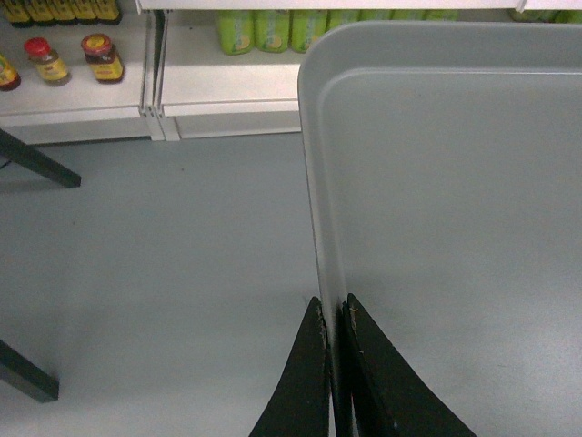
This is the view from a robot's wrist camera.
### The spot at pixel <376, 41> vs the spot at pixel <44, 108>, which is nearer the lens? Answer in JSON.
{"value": "spot at pixel <376, 41>"}

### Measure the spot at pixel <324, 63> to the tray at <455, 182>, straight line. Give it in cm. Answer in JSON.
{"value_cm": 6.7}

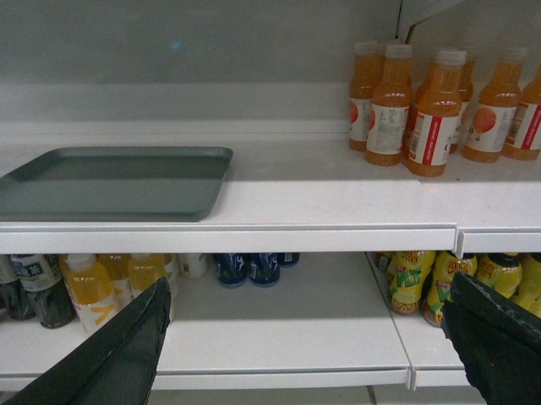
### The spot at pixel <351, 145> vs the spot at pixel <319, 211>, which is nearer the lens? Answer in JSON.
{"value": "spot at pixel <319, 211>"}

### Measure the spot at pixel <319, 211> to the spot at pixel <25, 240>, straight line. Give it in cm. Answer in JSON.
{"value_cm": 38.5}

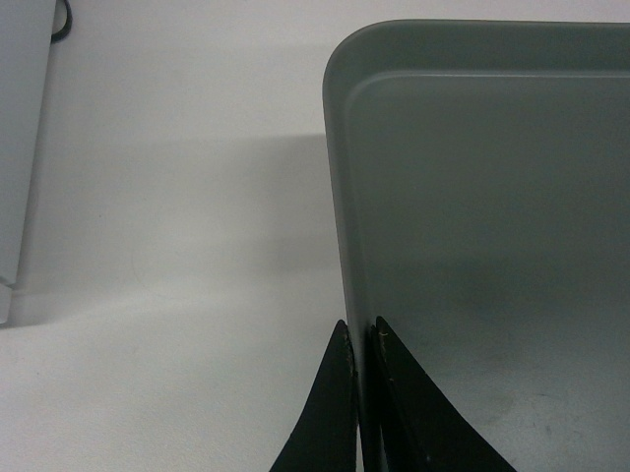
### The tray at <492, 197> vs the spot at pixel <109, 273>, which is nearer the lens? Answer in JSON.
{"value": "tray at <492, 197>"}

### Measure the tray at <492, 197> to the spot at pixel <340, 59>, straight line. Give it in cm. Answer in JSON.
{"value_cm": 7.3}

